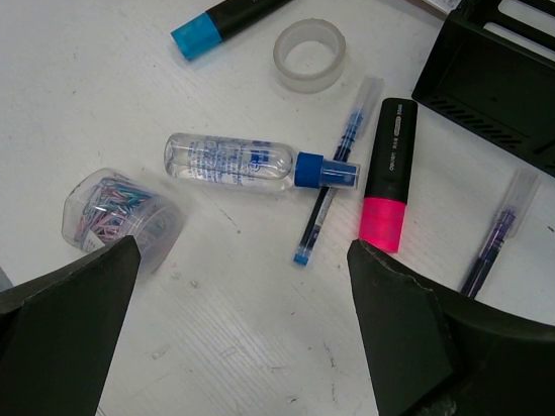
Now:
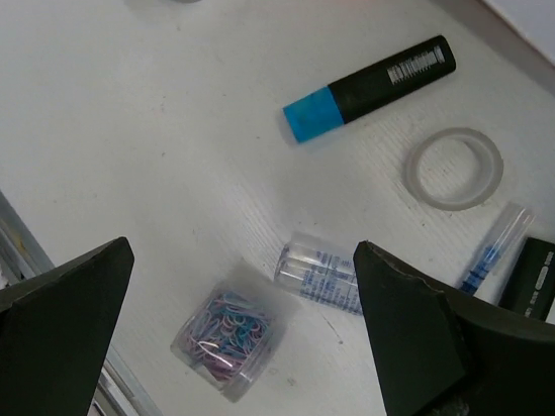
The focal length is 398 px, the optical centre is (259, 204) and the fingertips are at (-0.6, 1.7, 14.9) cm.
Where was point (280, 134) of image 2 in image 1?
[173, 60]
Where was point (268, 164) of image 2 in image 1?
[164, 85]
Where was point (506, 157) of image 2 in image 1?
[354, 47]
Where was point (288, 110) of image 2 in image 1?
[175, 33]
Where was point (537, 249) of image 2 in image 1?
[389, 106]
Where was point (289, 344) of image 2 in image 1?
[190, 244]
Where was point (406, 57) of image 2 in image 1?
out of view
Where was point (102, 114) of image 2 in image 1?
[22, 69]
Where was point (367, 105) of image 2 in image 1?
[237, 22]
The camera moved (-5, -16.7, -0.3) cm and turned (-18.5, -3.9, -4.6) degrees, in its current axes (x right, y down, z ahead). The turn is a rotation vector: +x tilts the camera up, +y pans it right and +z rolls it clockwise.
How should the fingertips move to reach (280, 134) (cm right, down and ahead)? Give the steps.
Match in image 1: (173, 60)
Lens distortion: small
Without the rotation = (173, 60) rotated by (18.5, 3.9, 4.6) degrees = (207, -115)
Disparity in y = -115 − 134 = -249 px
Pixels from centre = -115 − 204 = -319 px
Depth = (focal length × move down − pixels from centre × move ahead) / disparity = (398 × (-16.7) − (-319) × (-0.3)) / (-249) = (-6646.6 − 95.7) / (-249) = -6742.3 / (-249) = 27.1 cm
Right of the camera = (x − centre x) × depth / focal length = (280 − 259) × 27.1 / 398 = 1.4 cm
Down from the camera = (y − centre y) × depth / focal length = (134 − 204) × 27.1 / 398 = -4.8 cm
From the fingertips = (right, down, depth) − fingertips = (1.4, -4.8, 27.1) − (-0.6, 1.7, 14.9) = (2.0, -6.5, 12.2) cm
Between the fingers? no
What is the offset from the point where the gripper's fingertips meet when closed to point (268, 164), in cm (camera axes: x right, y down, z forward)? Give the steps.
Match in image 1: (164, 85)
Lens distortion: small
Without the rotation = (164, 85) rotated by (18.5, 3.9, 4.6) degrees = (196, -81)
Disparity in y = -81 − 164 = -245 px
Pixels from centre = -81 − 204 = -285 px
Depth = (focal length × move down − pixels from centre × move ahead) / disparity = (398 × (-16.7) − (-285) × (-0.3)) / (-245) = (-6646.6 − 85.5) / (-245) = -6732.1 / (-245) = 27.5 cm
Right of the camera = (x − centre x) × depth / focal length = (268 − 259) × 27.5 / 398 = 0.6 cm
Down from the camera = (y − centre y) × depth / focal length = (164 − 204) × 27.5 / 398 = -2.8 cm
From the fingertips = (right, down, depth) − fingertips = (0.6, -2.8, 27.5) − (-0.6, 1.7, 14.9) = (1.2, -4.5, 12.6) cm
Between the fingers? no
